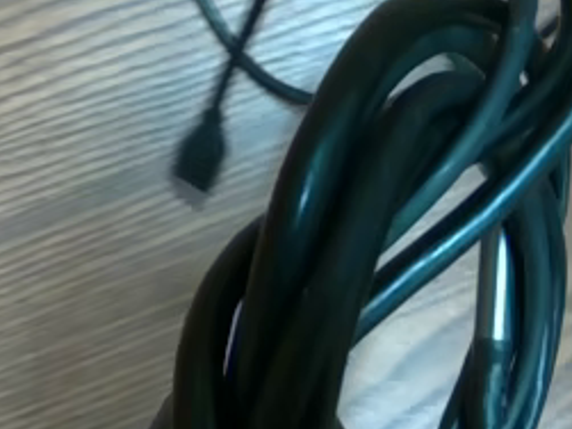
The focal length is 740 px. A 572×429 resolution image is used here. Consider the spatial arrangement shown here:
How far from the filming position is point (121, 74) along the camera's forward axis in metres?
0.270

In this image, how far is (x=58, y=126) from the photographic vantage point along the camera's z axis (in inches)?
10.57

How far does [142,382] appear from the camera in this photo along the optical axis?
273mm

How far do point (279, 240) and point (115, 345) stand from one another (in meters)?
0.203

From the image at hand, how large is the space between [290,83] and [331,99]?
0.631 ft

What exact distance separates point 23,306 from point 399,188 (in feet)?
0.703

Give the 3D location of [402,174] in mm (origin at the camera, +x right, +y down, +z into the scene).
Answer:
(14, -5, 88)

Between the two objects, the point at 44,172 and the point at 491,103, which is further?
the point at 44,172

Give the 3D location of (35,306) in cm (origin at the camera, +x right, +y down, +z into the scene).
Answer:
(-9.1, 3.3, 26.9)

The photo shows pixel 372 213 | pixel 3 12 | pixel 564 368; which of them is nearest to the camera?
pixel 372 213

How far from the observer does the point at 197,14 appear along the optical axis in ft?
0.894

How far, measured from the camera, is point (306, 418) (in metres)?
0.080

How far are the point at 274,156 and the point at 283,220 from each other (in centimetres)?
19.4

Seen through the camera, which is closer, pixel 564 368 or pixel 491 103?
pixel 491 103

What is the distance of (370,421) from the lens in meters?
0.282

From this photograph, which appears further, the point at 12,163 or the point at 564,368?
the point at 564,368

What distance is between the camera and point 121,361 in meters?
0.272

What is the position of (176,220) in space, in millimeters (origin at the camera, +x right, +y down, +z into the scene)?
(-40, 2, 273)

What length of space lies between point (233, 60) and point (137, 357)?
11.5cm

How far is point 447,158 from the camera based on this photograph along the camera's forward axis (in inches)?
3.64

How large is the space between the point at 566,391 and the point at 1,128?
9.20 inches

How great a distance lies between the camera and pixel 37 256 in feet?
0.881

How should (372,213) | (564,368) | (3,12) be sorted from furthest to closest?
(564,368) → (3,12) → (372,213)
